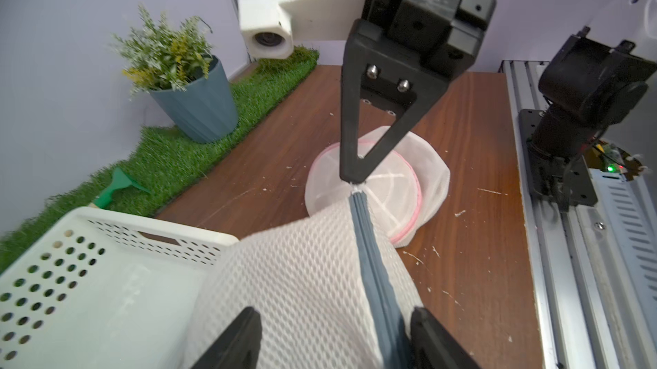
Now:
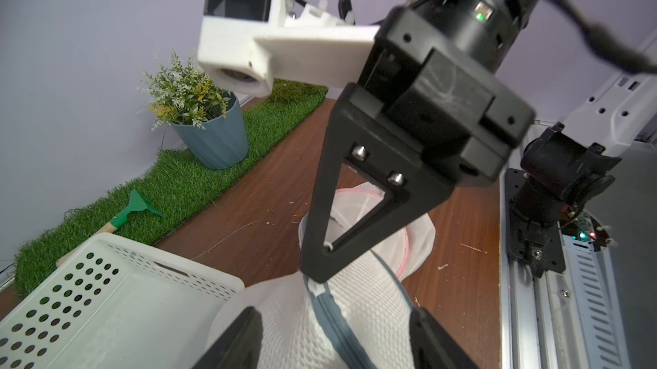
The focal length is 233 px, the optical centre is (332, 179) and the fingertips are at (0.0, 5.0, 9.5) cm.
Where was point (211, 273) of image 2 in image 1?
[203, 234]
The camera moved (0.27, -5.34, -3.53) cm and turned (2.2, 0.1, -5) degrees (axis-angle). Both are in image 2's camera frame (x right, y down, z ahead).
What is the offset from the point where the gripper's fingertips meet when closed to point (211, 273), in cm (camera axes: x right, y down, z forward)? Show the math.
In image 1: (203, 234)
Lens distortion: small, but non-square pixels can throw off triangulation
Depth by eye: about 28.1 cm
Right of the camera: about -14.5 cm
Down from the camera: about 10.6 cm
Offset = (right, down, depth) - fingertips = (-14.5, 10.6, 28.1) - (0.0, 5.0, 9.5) = (-14.5, 5.6, 18.6) cm
Would closing now pinch that exact spot? no
